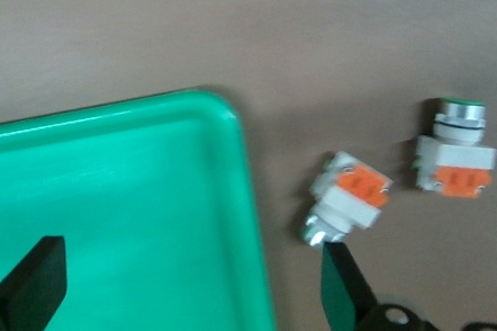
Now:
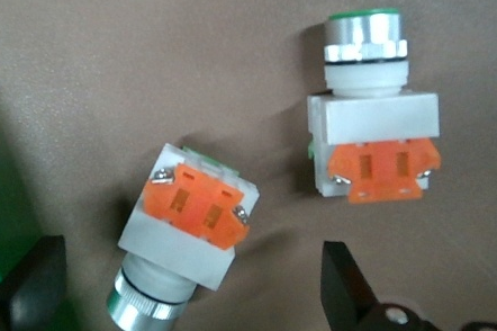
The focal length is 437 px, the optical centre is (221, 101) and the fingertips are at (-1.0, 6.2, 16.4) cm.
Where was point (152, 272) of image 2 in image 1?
[336, 216]
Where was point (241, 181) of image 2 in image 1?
[383, 176]
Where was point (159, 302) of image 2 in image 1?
[338, 231]
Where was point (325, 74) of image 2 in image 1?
[434, 127]
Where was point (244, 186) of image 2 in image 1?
[386, 178]
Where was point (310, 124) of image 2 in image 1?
[420, 150]
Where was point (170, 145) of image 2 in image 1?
[349, 152]
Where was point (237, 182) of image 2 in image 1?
[383, 176]
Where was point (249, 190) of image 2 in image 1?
[388, 181]
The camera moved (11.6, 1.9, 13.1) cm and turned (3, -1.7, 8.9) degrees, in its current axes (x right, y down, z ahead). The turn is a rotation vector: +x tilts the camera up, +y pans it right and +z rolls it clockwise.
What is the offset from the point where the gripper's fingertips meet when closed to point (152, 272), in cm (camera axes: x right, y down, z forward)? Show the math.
Match in image 1: (336, 216)
Lens distortion: small
Without the rotation = (336, 216) rotated by (-3, 1.7, -8.9) degrees = (370, 221)
Disparity in x = 370 - 152 = 218 px
Pixels from centre = 370 - 221 = 149 px
Depth = (focal length · move right - pixels from centre · move ahead) / disparity = (437 · 11.6 - 149 · 13.1) / 218 = (5069.2 - 1951.9) / 218 = 3117.3 / 218 = 14.3 cm
Right of the camera = (x - centre x) · depth / focal length = (152 - 221) · 14.3 / 437 = -2.3 cm
Down from the camera = (y - centre y) · depth / focal length = (272 - 101) · 14.3 / 437 = 5.6 cm
From the fingertips = (right, down, depth) - fingertips = (-2.3, 5.6, 14.3) - (-1.0, 6.2, 16.4) = (-1.3, -0.6, -2.1) cm
Between the fingers? yes
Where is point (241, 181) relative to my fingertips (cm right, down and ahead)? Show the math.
Match in image 1: (383, 176)
Lens distortion: small
Without the rotation = (383, 176) rotated by (-3, 1.7, -8.9) degrees = (411, 173)
Disparity in x = 411 - 241 = 170 px
Pixels from centre = 411 - 221 = 190 px
Depth = (focal length · move right - pixels from centre · move ahead) / disparity = (437 · 11.6 - 190 · 13.1) / 170 = (5069.2 - 2489) / 170 = 2580.2 / 170 = 15.2 cm
Right of the camera = (x - centre x) · depth / focal length = (241 - 221) · 15.2 / 437 = 0.7 cm
Down from the camera = (y - centre y) · depth / focal length = (181 - 101) · 15.2 / 437 = 2.8 cm
From the fingertips = (right, down, depth) - fingertips = (0.7, 2.8, 15.2) - (-1.0, 6.2, 16.4) = (1.7, -3.4, -1.2) cm
Between the fingers? no
